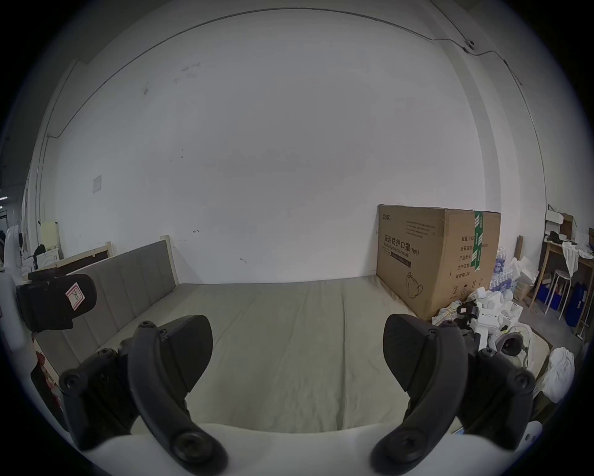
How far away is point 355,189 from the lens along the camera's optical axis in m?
1.062

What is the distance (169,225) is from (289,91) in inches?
50.15

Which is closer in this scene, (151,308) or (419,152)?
(151,308)

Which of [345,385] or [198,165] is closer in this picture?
[345,385]

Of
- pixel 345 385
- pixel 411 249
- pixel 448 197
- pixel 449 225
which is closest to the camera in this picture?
pixel 345 385

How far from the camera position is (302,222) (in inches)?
43.11

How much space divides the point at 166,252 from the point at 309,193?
109.0 centimetres

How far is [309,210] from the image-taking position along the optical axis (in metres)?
1.082

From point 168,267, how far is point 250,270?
0.628 meters

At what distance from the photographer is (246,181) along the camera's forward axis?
103.8 centimetres

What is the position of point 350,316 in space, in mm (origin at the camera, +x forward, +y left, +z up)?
(729, -246, -357)

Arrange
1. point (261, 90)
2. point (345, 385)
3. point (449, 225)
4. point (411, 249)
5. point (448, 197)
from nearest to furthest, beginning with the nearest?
point (345, 385) → point (449, 225) → point (411, 249) → point (261, 90) → point (448, 197)

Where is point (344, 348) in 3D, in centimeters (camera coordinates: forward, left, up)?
(54.1, -17.1, -39.6)

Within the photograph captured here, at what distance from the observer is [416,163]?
102.0 cm

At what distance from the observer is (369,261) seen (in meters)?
1.156

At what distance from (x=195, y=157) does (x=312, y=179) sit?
31.85 inches

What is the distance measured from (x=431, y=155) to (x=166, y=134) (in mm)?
2049

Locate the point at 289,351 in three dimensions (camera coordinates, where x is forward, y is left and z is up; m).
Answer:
(0.545, 0.027, -0.405)

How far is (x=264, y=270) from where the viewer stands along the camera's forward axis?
1.147m

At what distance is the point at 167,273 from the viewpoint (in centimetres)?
101.7

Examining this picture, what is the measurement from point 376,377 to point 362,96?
5.051 ft

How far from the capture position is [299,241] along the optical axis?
1.116 m

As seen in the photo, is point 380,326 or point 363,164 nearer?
point 380,326
